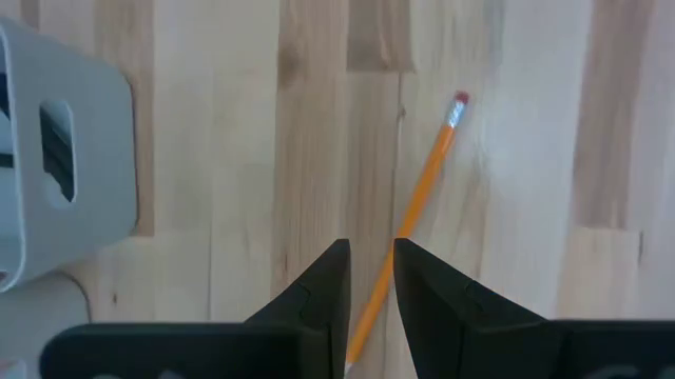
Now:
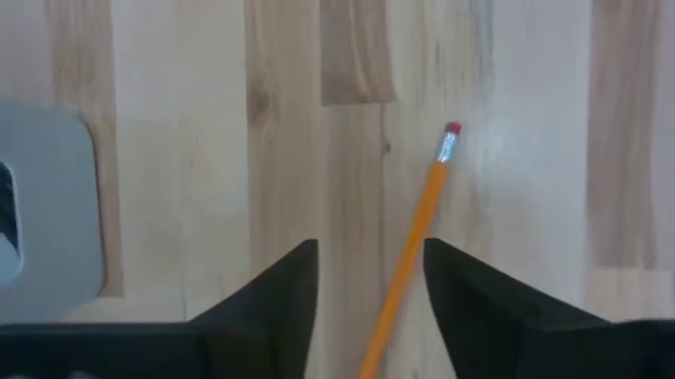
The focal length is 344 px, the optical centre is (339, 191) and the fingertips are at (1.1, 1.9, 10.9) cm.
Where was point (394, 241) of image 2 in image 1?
[404, 195]
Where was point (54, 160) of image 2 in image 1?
[100, 104]
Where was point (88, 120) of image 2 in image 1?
[126, 69]
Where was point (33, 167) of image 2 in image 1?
[84, 110]
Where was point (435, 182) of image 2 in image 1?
[442, 145]
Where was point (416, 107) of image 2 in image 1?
[430, 77]
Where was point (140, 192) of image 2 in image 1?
[174, 140]
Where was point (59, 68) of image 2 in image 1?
[100, 17]
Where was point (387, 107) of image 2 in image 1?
[405, 76]
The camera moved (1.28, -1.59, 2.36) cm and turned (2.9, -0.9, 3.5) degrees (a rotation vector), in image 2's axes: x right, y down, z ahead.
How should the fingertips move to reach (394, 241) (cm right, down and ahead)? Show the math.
Same point in image 1: (404, 195)
Lens distortion: small
Without the rotation = (404, 195) rotated by (-2.9, 0.9, -3.5) degrees = (410, 208)
Disparity in y = 208 − 241 = -33 px
Pixels from centre = 208 − 191 = 17 px
Depth = (focal length × move down − pixels from centre × move ahead) ÷ disparity = (344 × (-1.59) − 17 × 2.36) ÷ (-33) = (-546.96 − 40.12) ÷ (-33) = -587.08 ÷ (-33) = 17.8 cm
Right of the camera = (x − centre x) × depth ÷ focal length = (394 − 339) × 17.8 ÷ 344 = 2.8 cm
Down from the camera = (y − centre y) × depth ÷ focal length = (241 − 191) × 17.8 ÷ 344 = 2.6 cm
Offset = (right, down, depth) − fingertips = (2.8, 2.6, 17.8) − (1.1, 1.9, 10.9) = (1.7, 0.7, 6.9) cm
Would closing now pinch that exact spot? no
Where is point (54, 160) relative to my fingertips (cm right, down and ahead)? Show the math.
Same point in image 1: (100, 104)
Lens distortion: small
Without the rotation = (100, 104) rotated by (-2.9, 0.9, -3.5) degrees = (106, 137)
Disparity in x = 106 − 54 = 52 px
Pixels from centre = 106 − 339 = -233 px
Depth = (focal length × move right − pixels from centre × move ahead) ÷ disparity = (344 × 1.28 − (-233) × 2.36) ÷ 52 = (440.32 − (-549.88)) ÷ 52 = 990.2 ÷ 52 = 19.0 cm
Right of the camera ≈ -16.0 cm
Down from the camera ≈ -1.8 cm
Offset = (right, down, depth) − fingertips = (-16.0, -1.8, 19.0) − (1.1, 1.9, 10.9) = (-17.1, -3.7, 8.1) cm
Would closing now pinch that exact spot? no
